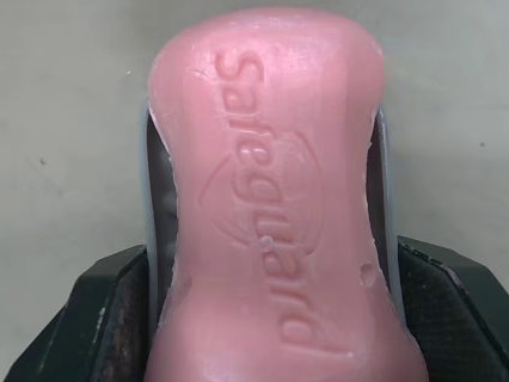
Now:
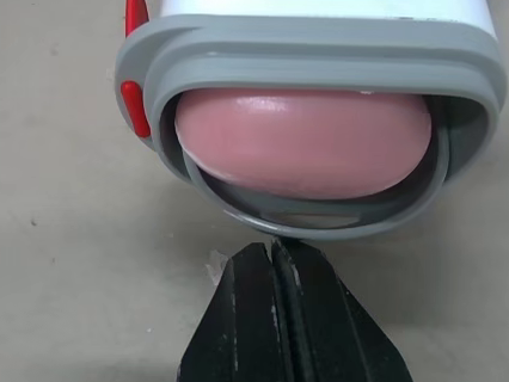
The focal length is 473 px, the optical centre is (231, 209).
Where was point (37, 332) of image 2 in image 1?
[52, 252]
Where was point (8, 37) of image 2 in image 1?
[22, 7]
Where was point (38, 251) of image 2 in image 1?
[52, 186]
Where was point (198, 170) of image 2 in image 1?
moved
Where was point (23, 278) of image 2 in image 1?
[39, 209]
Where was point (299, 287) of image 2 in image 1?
on the gripper
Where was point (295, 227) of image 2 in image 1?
moved
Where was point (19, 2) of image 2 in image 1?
out of view
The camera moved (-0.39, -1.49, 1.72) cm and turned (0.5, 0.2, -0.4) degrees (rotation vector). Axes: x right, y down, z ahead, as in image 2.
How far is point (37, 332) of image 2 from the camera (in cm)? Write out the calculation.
Match in image 1: (52, 252)
Lens distortion: small
Without the rotation = (52, 252) rotated by (-0.5, -0.2, 0.4) degrees = (50, 255)
Parallax in y = 255 − 332 = -77 px
Pixels from centre = 255 − 209 = 46 px
Depth = (focal length × move down − pixels from centre × move ahead) / parallax = (473 × (-1.49) − 46 × 1.72) / (-77) = (-704.77 − 79.12) / (-77) = -783.89 / (-77) = 10.2 cm
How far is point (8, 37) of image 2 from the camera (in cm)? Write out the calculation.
Match in image 1: (22, 7)
Lens distortion: small
Without the rotation = (22, 7) rotated by (-0.5, -0.2, 0.4) degrees = (22, 10)
Parallax in y = 10 − 37 = -27 px
Pixels from centre = 10 − 209 = -199 px
Depth = (focal length × move down − pixels from centre × move ahead) / parallax = (473 × (-1.49) − (-199) × 1.72) / (-27) = (-704.77 − (-342.28)) / (-27) = -362.49 / (-27) = 13.4 cm
